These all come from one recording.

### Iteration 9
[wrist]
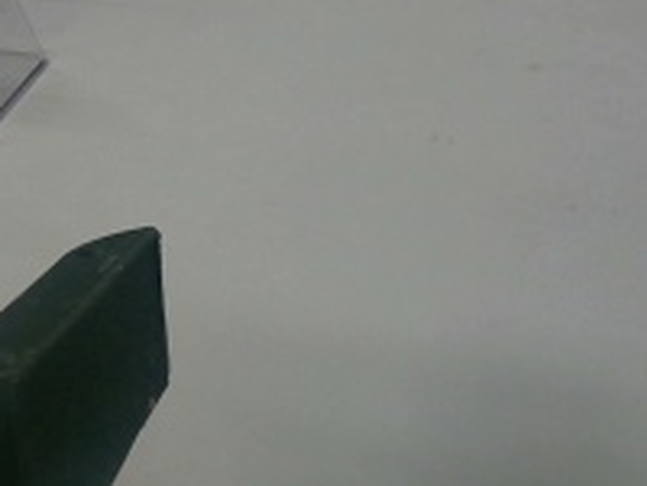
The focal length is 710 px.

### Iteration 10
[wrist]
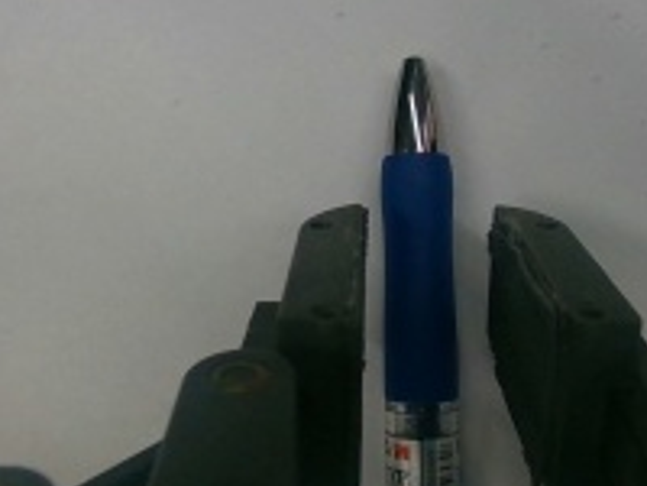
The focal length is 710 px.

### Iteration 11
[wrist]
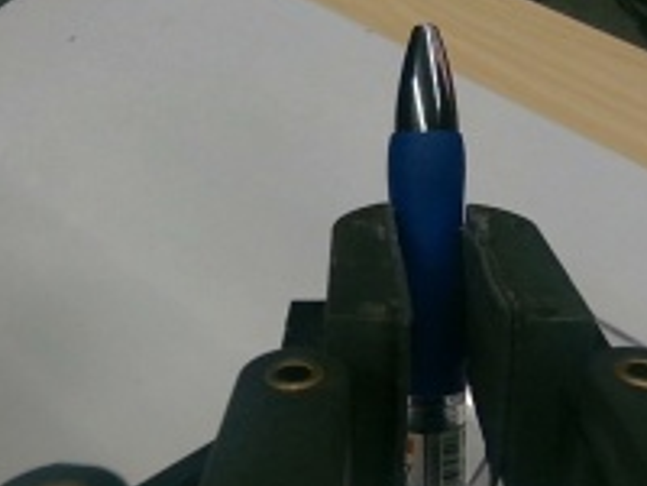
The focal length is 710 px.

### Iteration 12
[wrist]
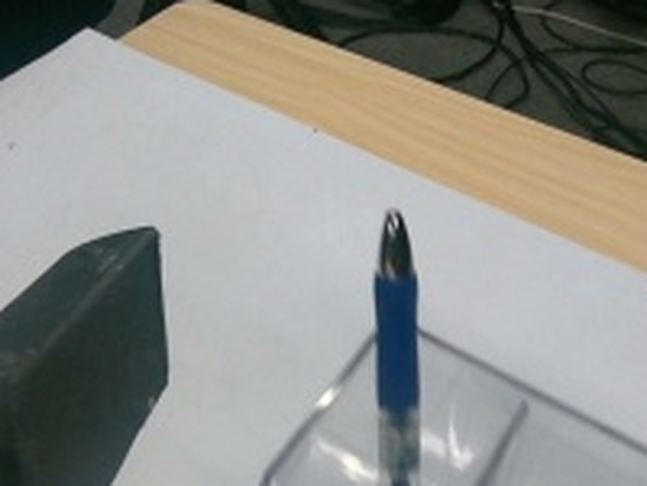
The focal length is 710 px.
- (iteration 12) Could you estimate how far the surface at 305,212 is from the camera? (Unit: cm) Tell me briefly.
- 36.5 centimetres from the camera.
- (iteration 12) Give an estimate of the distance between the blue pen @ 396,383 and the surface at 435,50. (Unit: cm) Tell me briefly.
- Around 144.4 centimetres, point to point.
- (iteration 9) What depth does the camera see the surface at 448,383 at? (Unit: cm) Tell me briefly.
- About 18.0 centimetres from the camera.
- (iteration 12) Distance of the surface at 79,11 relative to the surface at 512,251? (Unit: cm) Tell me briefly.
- approx 91.7 centimetres
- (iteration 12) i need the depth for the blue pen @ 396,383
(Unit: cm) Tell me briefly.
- It's 18.5 centimetres away.
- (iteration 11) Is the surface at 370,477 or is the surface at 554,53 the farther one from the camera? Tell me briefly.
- The surface at 554,53 is further away.
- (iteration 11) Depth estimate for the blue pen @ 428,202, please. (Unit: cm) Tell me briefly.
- I'd estimate 9.2 centimetres.
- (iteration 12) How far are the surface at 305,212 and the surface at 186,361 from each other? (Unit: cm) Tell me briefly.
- approx 10.0 centimetres
